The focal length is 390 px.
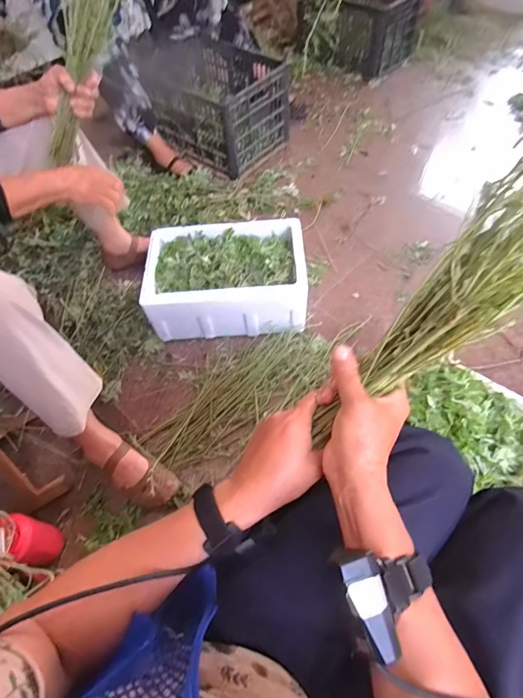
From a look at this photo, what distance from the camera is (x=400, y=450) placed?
16.66 inches

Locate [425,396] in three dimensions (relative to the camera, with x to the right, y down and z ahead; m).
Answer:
(0.310, 0.090, 0.740)

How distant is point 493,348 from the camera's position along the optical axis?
99.3 cm

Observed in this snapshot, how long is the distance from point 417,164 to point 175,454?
4.067 feet

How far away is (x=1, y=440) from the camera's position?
911 millimetres

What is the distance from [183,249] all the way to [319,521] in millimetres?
774

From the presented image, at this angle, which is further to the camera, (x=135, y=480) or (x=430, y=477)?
(x=135, y=480)

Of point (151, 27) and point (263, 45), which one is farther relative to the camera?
point (263, 45)

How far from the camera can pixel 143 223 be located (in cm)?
121.9

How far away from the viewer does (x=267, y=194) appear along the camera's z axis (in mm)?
1329

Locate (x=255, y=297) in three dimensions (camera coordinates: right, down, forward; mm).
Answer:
(-14, -123, 945)

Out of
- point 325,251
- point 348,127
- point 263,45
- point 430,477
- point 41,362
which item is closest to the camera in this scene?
point 430,477

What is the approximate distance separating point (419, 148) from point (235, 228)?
2.699ft

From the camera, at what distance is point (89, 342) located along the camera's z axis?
1018 millimetres

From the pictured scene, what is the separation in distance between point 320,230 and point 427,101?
0.797 m

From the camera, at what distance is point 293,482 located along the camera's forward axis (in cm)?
37.0

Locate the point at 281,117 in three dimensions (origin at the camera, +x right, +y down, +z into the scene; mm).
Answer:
(72, -820, 1389)

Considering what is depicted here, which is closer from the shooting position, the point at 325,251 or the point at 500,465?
the point at 500,465

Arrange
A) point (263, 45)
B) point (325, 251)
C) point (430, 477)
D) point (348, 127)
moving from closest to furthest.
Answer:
point (430, 477) < point (325, 251) < point (348, 127) < point (263, 45)

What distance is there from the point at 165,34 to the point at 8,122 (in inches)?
33.03

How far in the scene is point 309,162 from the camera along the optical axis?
1.413 metres

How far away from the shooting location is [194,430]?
91.1cm

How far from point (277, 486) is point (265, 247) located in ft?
2.429
